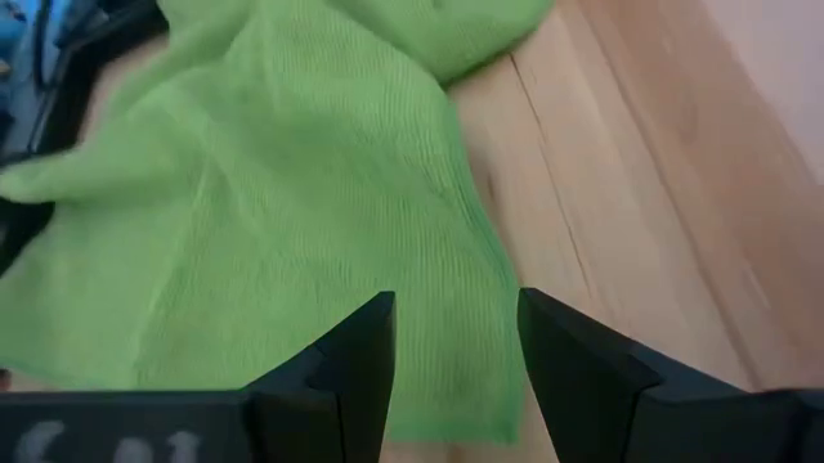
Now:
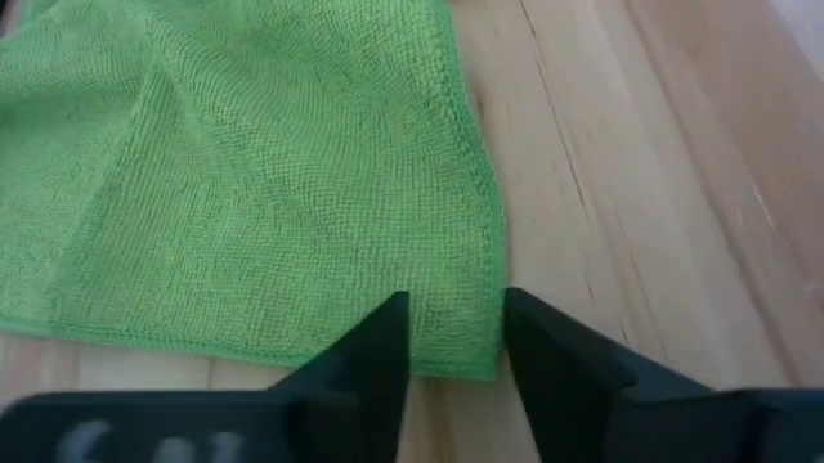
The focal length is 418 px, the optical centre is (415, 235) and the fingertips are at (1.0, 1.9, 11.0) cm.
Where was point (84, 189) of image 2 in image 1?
[157, 272]
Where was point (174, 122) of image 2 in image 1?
[229, 210]
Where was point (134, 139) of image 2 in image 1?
[197, 227]
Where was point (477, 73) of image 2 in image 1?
[488, 163]
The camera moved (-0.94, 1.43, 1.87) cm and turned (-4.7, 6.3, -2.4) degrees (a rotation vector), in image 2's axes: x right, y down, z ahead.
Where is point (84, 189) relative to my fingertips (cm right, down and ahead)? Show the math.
In image 1: (157, 272)
Lens distortion: small
With the camera's turn undone = (157, 272) rotated by (4.7, -6.3, 2.4) degrees = (89, 226)
Shift in y = 226 - 189 = 37 px
Pixels from centre = 226 - 235 = -9 px
Depth = (focal length · move down - pixels from centre · move ahead) / shift = (418 · 1.43 - (-9) · 1.87) / 37 = (597.74 - (-16.83)) / 37 = 614.57 / 37 = 16.6 cm
Right of the camera ≈ -13.3 cm
Down from the camera ≈ -1.8 cm
Offset = (right, down, depth) - fingertips = (-13.3, -1.8, 16.6) - (1.0, 1.9, 11.0) = (-14.3, -3.7, 5.6) cm
Between the fingers? no
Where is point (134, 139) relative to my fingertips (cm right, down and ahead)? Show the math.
In image 1: (197, 227)
Lens distortion: small
With the camera's turn undone = (197, 227) rotated by (4.7, -6.3, 2.4) degrees = (134, 180)
Shift in y = 180 - 139 = 41 px
Pixels from centre = 180 - 235 = -55 px
Depth = (focal length · move down - pixels from centre · move ahead) / shift = (418 · 1.43 - (-55) · 1.87) / 41 = (597.74 - (-102.85)) / 41 = 700.59 / 41 = 17.1 cm
Right of the camera = (x - centre x) · depth / focal length = (134 - 415) · 17.1 / 418 = -11.5 cm
Down from the camera = (y - centre y) · depth / focal length = (139 - 235) · 17.1 / 418 = -3.9 cm
Offset = (right, down, depth) - fingertips = (-11.5, -3.9, 17.1) - (1.0, 1.9, 11.0) = (-12.5, -5.8, 6.1) cm
Between the fingers? no
